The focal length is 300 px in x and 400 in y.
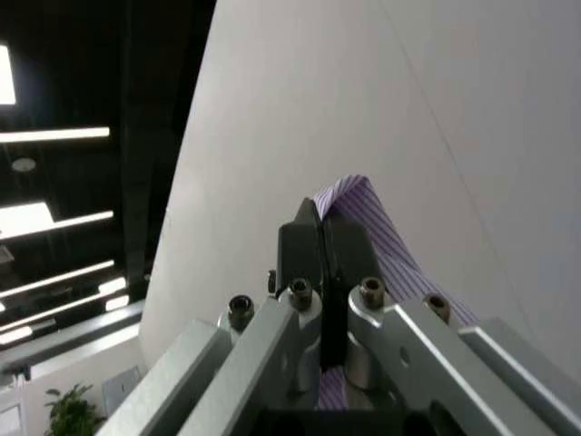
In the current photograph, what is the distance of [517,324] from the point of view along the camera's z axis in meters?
0.418

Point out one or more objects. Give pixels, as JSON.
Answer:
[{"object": "fabric", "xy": [381, 236]}]
